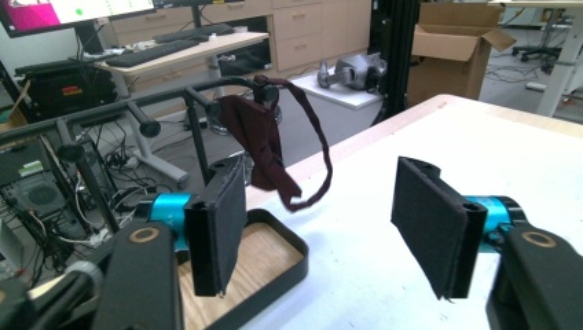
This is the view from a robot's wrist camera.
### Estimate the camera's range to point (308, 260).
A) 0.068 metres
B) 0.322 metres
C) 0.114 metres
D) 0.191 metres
B) 0.322 metres

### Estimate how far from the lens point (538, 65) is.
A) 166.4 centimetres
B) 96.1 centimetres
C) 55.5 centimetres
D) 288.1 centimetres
D) 288.1 centimetres

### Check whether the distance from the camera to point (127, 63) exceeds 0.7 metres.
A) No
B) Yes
B) Yes

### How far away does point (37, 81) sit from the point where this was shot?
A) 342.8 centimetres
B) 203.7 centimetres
B) 203.7 centimetres

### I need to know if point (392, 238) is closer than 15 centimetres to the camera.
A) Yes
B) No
B) No

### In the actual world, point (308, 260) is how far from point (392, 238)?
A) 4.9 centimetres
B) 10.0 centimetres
B) 10.0 centimetres

